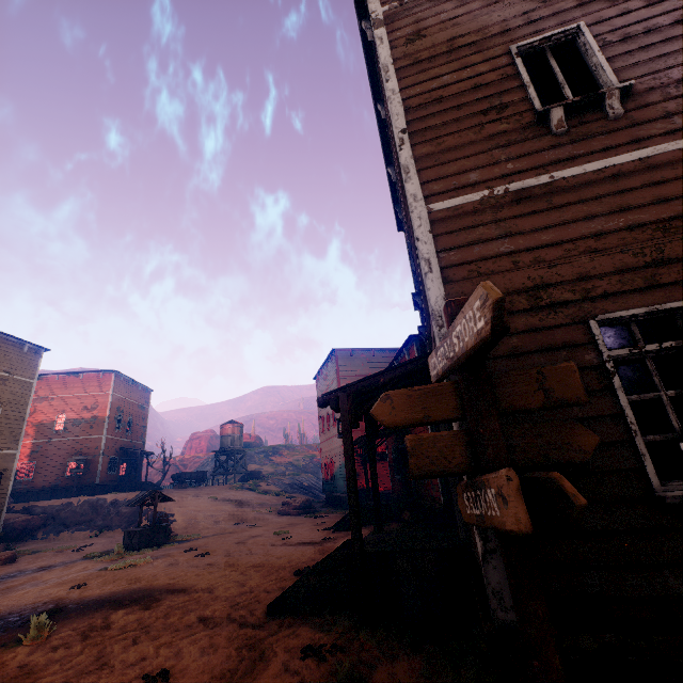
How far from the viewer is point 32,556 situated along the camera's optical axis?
1573 centimetres

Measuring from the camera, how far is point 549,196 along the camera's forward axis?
3.65 meters

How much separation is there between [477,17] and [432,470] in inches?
243

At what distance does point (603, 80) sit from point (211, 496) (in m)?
32.4

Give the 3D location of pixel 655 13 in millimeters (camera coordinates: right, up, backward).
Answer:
(3710, 3874, -4031)

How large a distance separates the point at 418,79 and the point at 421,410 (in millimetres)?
4741

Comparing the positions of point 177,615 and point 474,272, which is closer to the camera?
point 474,272

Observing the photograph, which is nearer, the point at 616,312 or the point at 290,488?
the point at 616,312

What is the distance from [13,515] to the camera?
22906 millimetres

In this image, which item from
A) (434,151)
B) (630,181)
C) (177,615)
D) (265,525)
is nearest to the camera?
(630,181)

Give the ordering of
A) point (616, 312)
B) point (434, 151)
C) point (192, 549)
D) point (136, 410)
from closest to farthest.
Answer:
point (616, 312) → point (434, 151) → point (192, 549) → point (136, 410)

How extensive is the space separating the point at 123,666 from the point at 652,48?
34.1 ft

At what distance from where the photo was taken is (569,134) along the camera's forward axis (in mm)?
3824

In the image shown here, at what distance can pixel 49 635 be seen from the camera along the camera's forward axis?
618 centimetres

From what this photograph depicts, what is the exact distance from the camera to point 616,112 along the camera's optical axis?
3.71 metres

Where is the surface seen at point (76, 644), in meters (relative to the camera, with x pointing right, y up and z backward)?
(-4.44, -5.06, -5.71)

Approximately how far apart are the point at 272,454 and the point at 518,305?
53.8 metres

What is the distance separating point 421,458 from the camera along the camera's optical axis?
7.20 feet

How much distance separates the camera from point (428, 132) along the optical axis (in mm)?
4375

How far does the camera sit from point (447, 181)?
4.06 m

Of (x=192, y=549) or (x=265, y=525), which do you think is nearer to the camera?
(x=192, y=549)

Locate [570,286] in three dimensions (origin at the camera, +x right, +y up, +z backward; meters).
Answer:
(2.21, 0.53, -3.29)

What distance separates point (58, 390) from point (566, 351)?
135ft
